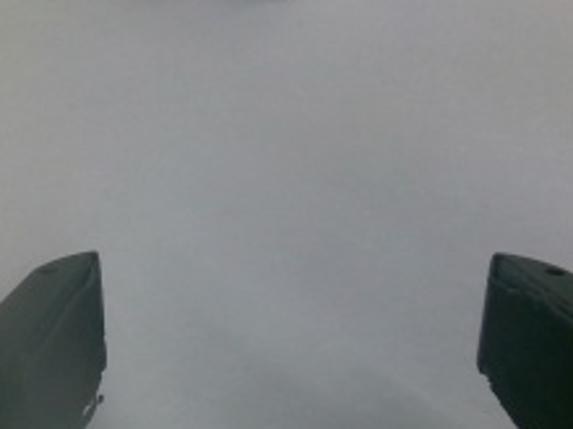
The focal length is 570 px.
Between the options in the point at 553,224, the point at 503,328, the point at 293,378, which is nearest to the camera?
the point at 503,328

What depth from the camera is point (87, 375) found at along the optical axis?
3.20 inches

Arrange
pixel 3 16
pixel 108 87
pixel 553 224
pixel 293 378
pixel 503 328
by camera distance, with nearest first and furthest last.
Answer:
1. pixel 503 328
2. pixel 293 378
3. pixel 553 224
4. pixel 108 87
5. pixel 3 16

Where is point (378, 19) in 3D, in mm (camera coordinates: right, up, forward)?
(33, 71, 214)

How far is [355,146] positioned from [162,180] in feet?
0.19

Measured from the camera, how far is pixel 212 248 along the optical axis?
0.15 m

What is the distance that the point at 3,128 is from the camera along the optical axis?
176 mm

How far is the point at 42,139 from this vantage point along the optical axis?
0.568 feet

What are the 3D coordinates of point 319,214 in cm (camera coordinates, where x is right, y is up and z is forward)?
(0.9, 0.0, 16.0)

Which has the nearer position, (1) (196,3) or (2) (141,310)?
(2) (141,310)

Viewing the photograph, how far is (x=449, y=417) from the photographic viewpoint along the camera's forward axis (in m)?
0.13

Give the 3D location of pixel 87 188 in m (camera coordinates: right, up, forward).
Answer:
(-0.058, 0.008, 0.162)

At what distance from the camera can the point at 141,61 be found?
0.20 meters

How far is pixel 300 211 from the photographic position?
16.0 centimetres

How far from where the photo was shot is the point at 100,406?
125mm

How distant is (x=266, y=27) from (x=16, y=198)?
107 mm

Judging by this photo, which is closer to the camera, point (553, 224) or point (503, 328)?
point (503, 328)

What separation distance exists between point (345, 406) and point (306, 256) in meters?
0.04

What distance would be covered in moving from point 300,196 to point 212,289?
0.127 ft

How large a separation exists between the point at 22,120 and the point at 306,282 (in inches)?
4.19

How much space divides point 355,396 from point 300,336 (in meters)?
0.02

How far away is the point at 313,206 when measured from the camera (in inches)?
6.36

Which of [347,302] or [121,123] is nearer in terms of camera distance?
[347,302]
